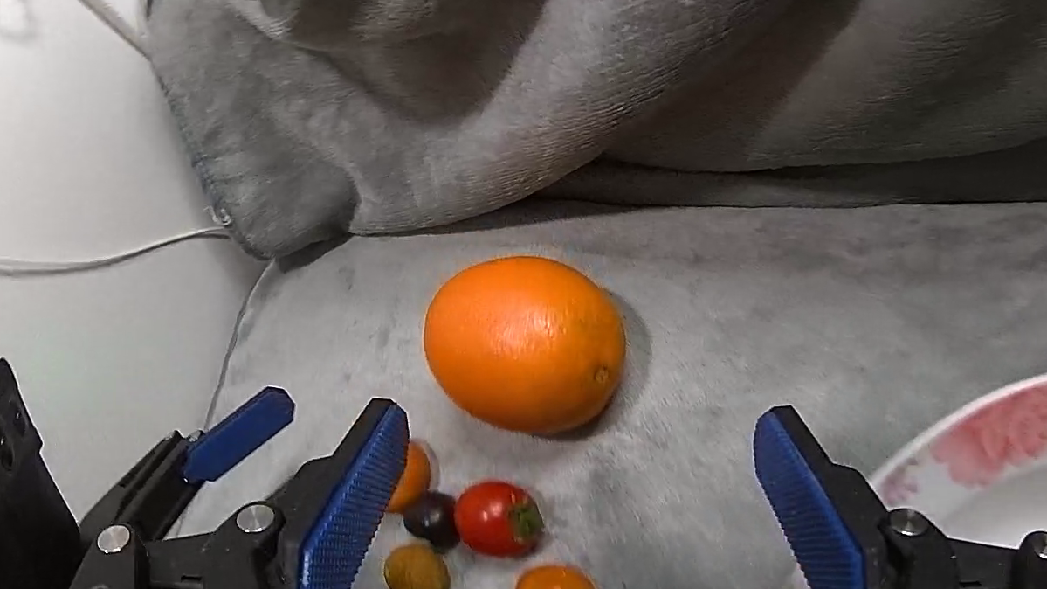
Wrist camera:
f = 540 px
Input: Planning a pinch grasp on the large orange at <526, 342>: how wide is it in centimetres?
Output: 7.2 centimeters.
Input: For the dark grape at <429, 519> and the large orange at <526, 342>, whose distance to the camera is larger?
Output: The dark grape.
